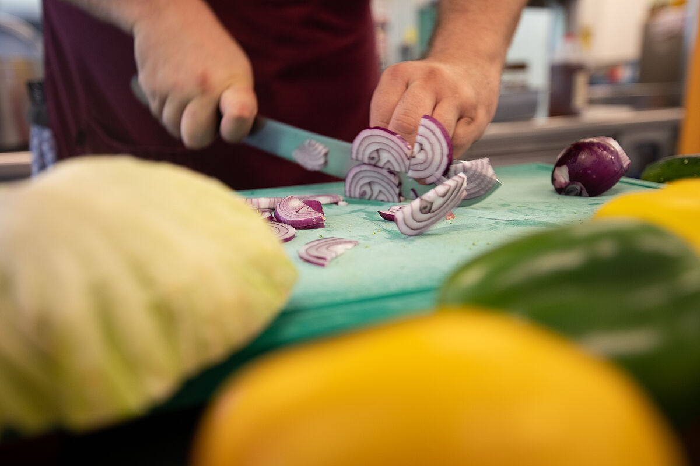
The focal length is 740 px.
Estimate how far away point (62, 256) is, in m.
0.307
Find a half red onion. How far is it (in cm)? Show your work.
Pixel: (589, 167)
Endpoints: (552, 182), (624, 153)
Size in the image = √((624 - 552)² + (182 - 153)²) = 78 px
Physical size ≈ 6.1 cm
Depth = focal length × physical size / size in the image = 740 × 6.1 / 78 = 57.9 cm
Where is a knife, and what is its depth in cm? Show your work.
Pixel: (337, 151)
Endpoints: (133, 89), (483, 198)
Size in the image = √((483 - 133)² + (198 - 89)²) = 367 px
Physical size ≈ 30.7 cm
Depth = focal length × physical size / size in the image = 740 × 30.7 / 367 = 61.9 cm
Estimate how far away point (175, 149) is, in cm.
72.9
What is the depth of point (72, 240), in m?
0.311
